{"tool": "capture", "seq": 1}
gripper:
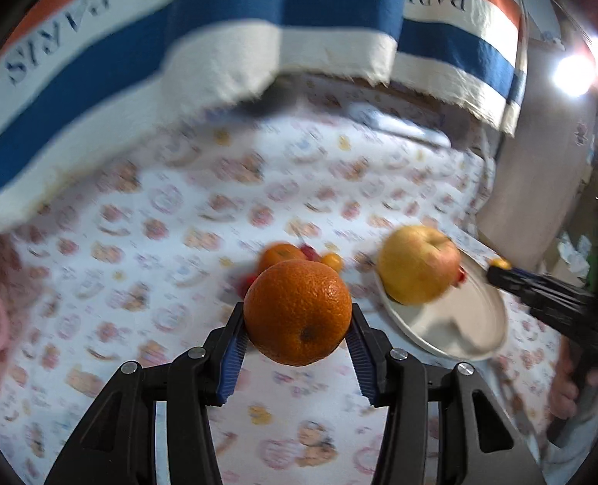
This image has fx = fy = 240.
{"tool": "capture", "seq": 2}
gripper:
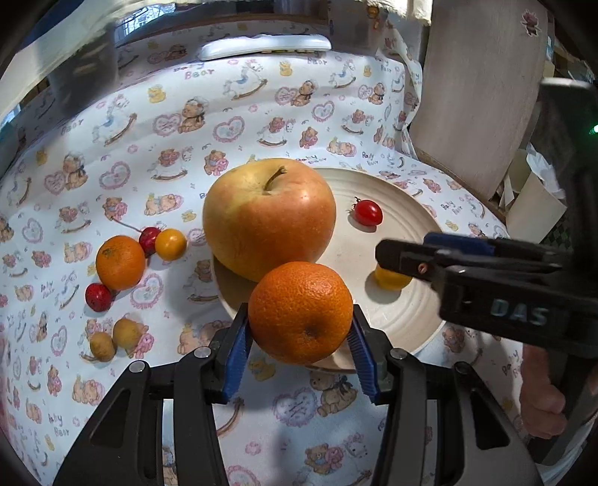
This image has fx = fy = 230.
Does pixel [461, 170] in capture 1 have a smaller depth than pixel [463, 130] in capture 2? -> No
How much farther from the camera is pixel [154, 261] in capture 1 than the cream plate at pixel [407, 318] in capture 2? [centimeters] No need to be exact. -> 9 cm
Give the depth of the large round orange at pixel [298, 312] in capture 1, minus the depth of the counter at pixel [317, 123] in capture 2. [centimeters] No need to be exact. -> -19 cm
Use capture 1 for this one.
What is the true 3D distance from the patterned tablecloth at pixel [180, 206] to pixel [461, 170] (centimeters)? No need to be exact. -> 46 cm
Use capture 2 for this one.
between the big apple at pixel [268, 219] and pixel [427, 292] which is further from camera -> Pixel [427, 292]
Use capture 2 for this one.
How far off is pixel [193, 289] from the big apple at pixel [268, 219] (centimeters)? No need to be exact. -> 10 cm
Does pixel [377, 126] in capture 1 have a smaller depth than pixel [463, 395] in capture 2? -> No
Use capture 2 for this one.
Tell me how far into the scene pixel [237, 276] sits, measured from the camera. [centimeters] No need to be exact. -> 16 cm
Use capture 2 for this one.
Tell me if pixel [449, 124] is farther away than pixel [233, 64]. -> Yes
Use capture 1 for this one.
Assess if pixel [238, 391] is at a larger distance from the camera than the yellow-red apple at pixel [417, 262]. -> No
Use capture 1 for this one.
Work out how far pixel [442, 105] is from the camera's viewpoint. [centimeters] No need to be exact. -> 33 cm
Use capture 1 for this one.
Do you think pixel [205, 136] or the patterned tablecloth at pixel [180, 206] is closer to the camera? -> Pixel [205, 136]
